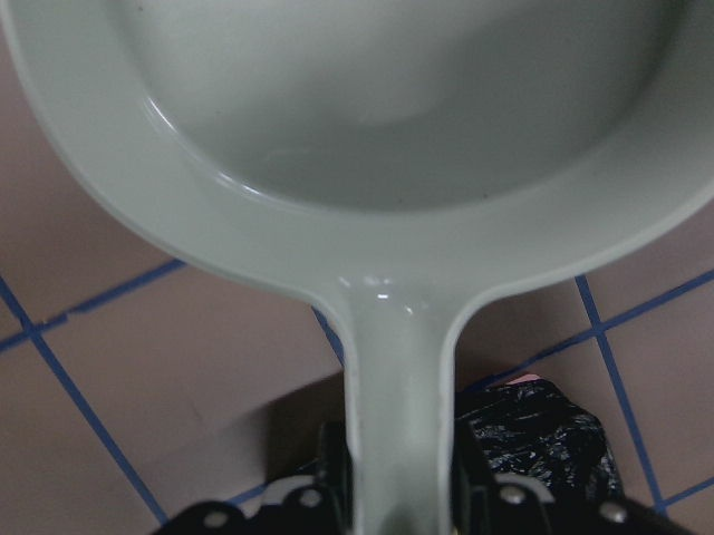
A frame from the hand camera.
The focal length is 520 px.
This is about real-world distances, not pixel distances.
I'm wondering how far pixel (355,210) is from pixel (468,89).
Somewhere around 0.058 m.
Looking at this photo, what's the depth of pixel (231,151)?
It's roughly 0.188 m from the lens.
camera to pixel (355,210) distance pls
The depth is 0.191 m.
is pixel (468,89) behind pixel (161,263) depth-wise
no
I need to know which is nearer the camera, pixel (210,187) or pixel (94,441).
I'd say pixel (210,187).
what is distance between pixel (231,151) and pixel (94,441)
approx 0.427 m
How far is pixel (167,475) from me, looking through this camera?
Roughly 0.512 m.
